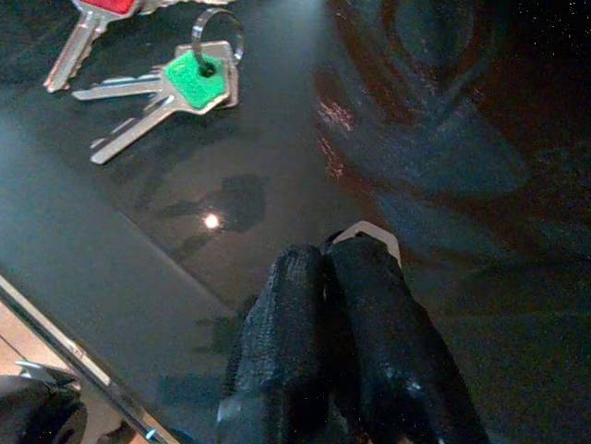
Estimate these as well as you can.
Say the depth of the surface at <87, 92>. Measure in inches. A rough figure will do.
That's 5 in.

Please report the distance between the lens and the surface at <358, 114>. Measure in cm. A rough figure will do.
The depth is 14 cm.

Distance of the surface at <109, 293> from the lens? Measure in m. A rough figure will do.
Somewhere near 0.12 m.

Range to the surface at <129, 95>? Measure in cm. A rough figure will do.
14 cm or so.

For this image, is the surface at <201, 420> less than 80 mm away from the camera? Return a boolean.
false

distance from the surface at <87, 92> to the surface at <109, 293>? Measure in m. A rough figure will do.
Somewhere around 0.08 m.

